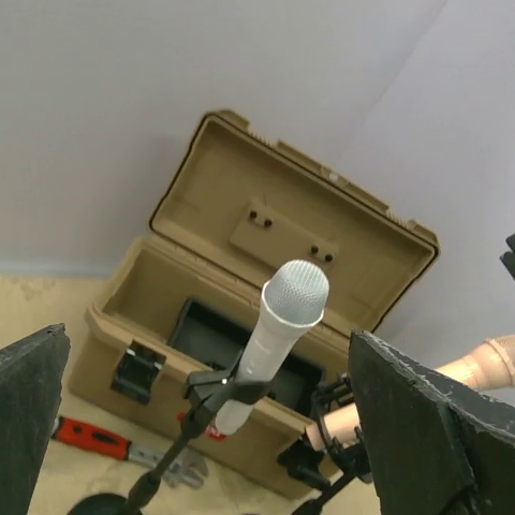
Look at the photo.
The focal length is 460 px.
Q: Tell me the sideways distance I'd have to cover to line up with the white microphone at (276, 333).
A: right by 1.6 in
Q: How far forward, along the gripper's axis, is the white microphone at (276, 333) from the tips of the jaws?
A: 4.4 in
